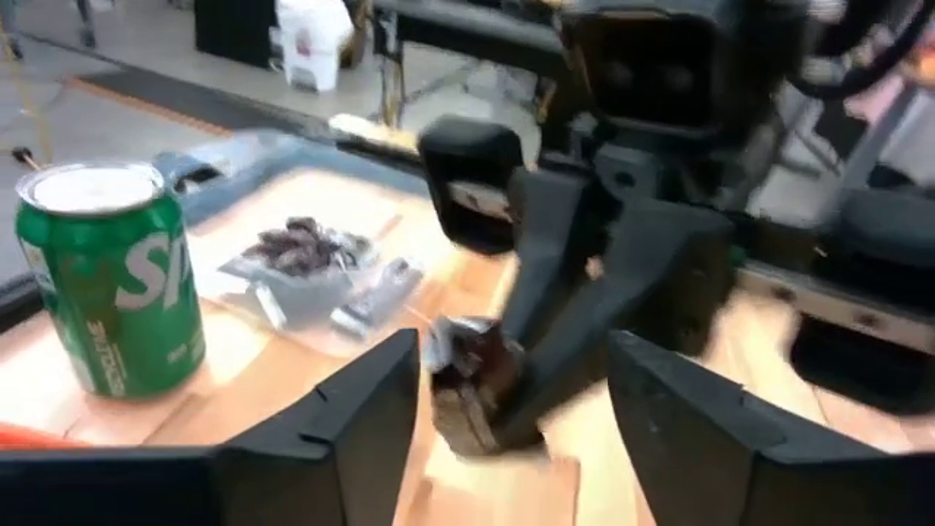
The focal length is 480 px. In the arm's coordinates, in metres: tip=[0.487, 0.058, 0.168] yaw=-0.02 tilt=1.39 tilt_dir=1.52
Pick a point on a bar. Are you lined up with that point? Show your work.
Bar: pixel (471, 355)
Where the gripper would land, going straight down: (506, 378)
Error right in the picture ≈ -0.010 m
Error up in the picture ≈ -0.001 m
Picture right, in the arm's axes = (cos(yaw), sin(yaw)) = (cos(-0.02), sin(-0.02)) = (1.000, -0.020)
Picture up, in the arm's axes = (-sin(yaw), cos(yaw)) = (0.020, 1.000)
Move = error right * picture right + error up * picture up = -0.010 * (1.000, -0.020) + (-0.001) * (0.020, 1.000) = (-0.010, -0.001) m
Goal = tip + move = (0.487, 0.058) + (-0.010, -0.001) = (0.477, 0.057) m
Length of the move = sqrt((-0.010)^2 + (-0.001)^2) = 0.010 m
Lined up (within 0.02 m)? 0.010 < 0.02, so yes
